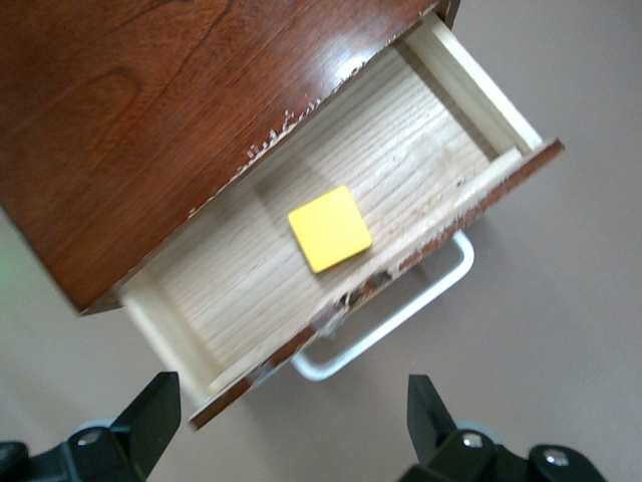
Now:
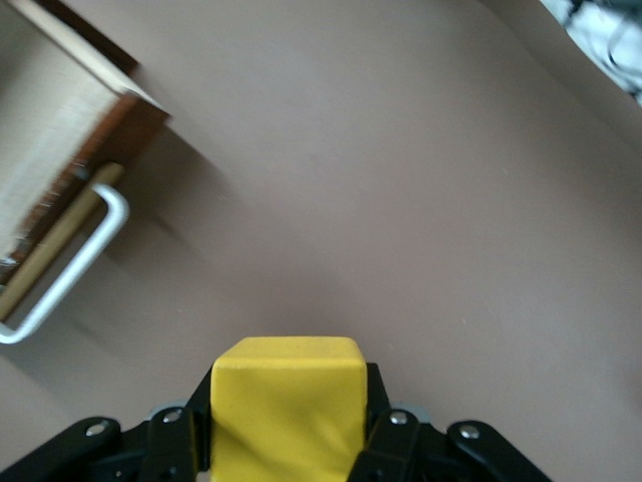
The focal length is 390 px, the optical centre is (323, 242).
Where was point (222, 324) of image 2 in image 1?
[457, 388]
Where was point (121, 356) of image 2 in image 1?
[337, 397]
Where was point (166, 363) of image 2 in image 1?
[384, 415]
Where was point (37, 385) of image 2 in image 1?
[242, 404]
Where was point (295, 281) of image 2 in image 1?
[551, 359]
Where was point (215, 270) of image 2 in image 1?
[462, 328]
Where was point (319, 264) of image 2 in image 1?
[584, 347]
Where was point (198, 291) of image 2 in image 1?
[438, 346]
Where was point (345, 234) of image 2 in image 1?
[622, 320]
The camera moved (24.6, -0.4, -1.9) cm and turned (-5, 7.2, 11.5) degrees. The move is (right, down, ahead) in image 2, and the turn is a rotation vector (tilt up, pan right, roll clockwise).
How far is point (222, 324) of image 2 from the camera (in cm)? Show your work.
Same point in image 1: (457, 388)
Lens distortion: small
Without the rotation = (457, 388) rotated by (5, -7.2, -11.5) degrees = (423, 323)
Shift in x = 423 - 222 = 201 px
Pixels from centre = 423 - 323 = 100 px
Depth = (focal length * move right - pixels from centre * move ahead) / shift = (390 * 24.6 - 100 * (-1.9)) / 201 = (9594 - (-190)) / 201 = 9784 / 201 = 48.7 cm
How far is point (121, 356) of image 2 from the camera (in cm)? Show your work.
Same point in image 1: (337, 397)
Lens distortion: small
Without the rotation = (337, 397) rotated by (5, -7.2, -11.5) degrees = (315, 358)
Shift in x = 315 - 121 = 194 px
Pixels from centre = 315 - 323 = -8 px
Depth = (focal length * move right - pixels from centre * move ahead) / shift = (390 * 24.6 - (-8) * (-1.9)) / 194 = (9594 - 15.2) / 194 = 9578.8 / 194 = 49.4 cm
